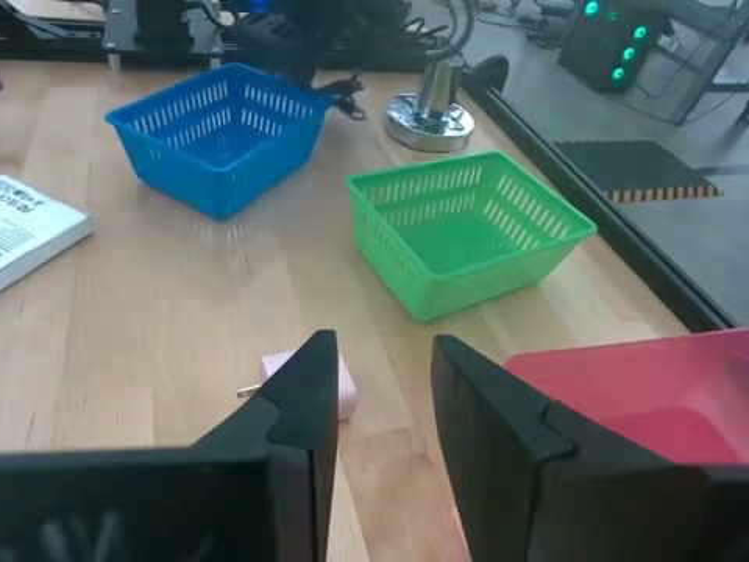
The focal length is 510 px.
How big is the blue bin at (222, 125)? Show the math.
Actual span ≈ 17.4 cm
Edge pixels: (139, 177), (330, 95)
Span in pixels = √((330 − 139)² + (177 − 95)²) = 208 px
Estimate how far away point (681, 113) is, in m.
3.10
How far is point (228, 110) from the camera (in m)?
0.48
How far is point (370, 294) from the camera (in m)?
0.36
